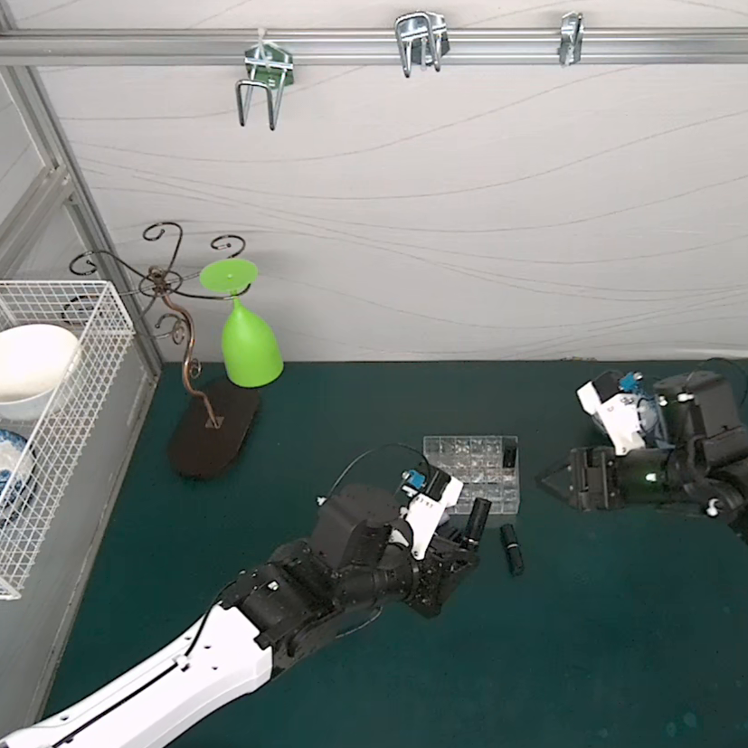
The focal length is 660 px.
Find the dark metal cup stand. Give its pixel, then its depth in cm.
(208, 441), 110.1 cm
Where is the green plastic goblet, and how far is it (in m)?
(252, 358), 0.944 m
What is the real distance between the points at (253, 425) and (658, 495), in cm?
71.7
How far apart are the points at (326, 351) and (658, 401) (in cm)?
76.3
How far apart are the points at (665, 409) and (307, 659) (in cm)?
39.3
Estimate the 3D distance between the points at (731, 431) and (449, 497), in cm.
27.6
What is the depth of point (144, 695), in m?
0.468
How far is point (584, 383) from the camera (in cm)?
72.9
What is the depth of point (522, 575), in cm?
96.3
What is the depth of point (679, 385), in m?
0.616
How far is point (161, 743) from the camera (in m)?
0.467
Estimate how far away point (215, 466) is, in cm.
107.3
